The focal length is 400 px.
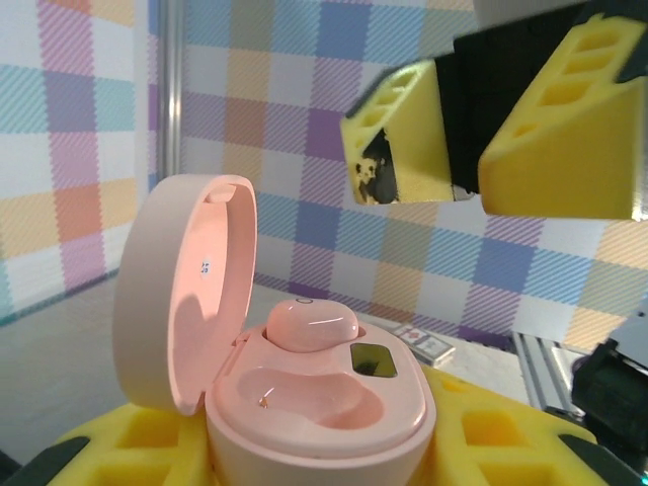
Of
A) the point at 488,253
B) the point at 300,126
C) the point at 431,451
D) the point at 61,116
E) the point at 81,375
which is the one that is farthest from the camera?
the point at 300,126

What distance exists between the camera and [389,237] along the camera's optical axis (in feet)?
2.48

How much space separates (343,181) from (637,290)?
529 millimetres

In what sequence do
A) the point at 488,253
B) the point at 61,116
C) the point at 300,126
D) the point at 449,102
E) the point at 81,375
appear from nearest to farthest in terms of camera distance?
1. the point at 449,102
2. the point at 81,375
3. the point at 61,116
4. the point at 488,253
5. the point at 300,126

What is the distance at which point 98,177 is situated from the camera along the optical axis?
0.70 m

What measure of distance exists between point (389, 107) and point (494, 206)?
62 millimetres

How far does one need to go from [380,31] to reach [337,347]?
707mm

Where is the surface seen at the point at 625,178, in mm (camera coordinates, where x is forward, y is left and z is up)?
(91, -71, 15)

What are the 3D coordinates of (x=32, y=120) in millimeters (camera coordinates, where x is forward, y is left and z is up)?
(565, 410, 177)

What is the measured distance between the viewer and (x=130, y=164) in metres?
0.76

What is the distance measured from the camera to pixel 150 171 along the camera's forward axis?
0.82 m

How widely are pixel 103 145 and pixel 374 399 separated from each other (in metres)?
0.77

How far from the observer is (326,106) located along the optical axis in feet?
2.40

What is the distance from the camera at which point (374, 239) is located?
76.7 centimetres

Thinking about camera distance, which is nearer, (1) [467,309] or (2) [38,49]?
(2) [38,49]

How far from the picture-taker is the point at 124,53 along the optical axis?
692 mm

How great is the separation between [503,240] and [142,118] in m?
0.71

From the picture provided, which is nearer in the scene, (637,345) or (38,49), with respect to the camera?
(637,345)

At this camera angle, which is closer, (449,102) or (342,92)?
(449,102)

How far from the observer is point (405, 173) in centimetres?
14.4

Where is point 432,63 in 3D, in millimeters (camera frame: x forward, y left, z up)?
(148, -43, 68)

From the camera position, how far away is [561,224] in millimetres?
660

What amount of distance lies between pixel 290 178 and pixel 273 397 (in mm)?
740
